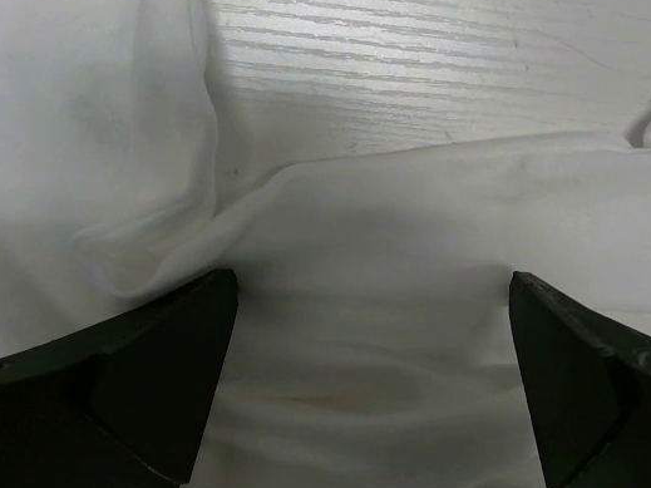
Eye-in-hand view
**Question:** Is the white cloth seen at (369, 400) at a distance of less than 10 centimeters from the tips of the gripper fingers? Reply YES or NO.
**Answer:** YES

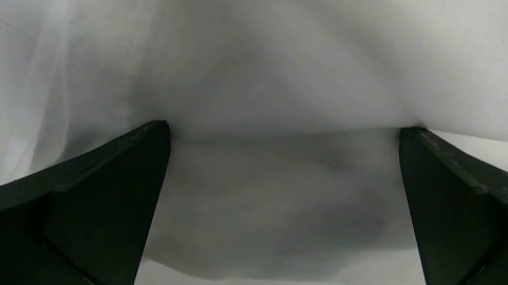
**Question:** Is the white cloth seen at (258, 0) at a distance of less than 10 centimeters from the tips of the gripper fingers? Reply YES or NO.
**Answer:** YES

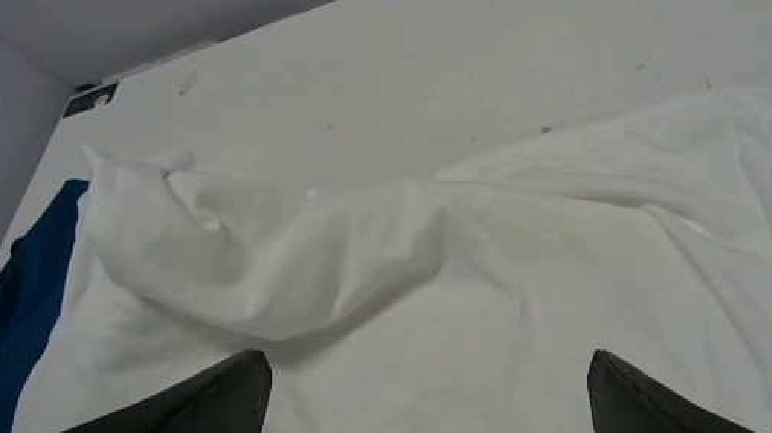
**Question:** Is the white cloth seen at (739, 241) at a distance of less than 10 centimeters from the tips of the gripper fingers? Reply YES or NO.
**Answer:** NO

